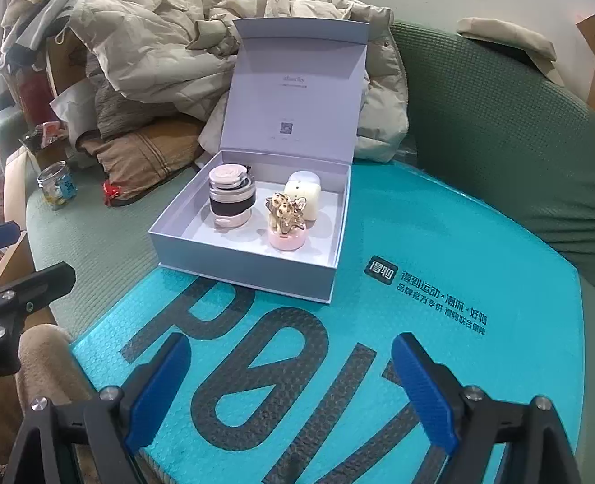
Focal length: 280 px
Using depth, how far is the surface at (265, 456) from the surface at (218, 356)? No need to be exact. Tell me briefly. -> About 111 mm, straight-line.
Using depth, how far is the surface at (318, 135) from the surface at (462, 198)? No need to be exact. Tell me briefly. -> About 310 mm, straight-line.
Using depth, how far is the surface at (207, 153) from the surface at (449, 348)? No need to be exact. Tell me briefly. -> About 505 mm, straight-line.
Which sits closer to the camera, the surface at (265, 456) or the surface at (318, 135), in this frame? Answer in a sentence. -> The surface at (265, 456) is closer to the camera.
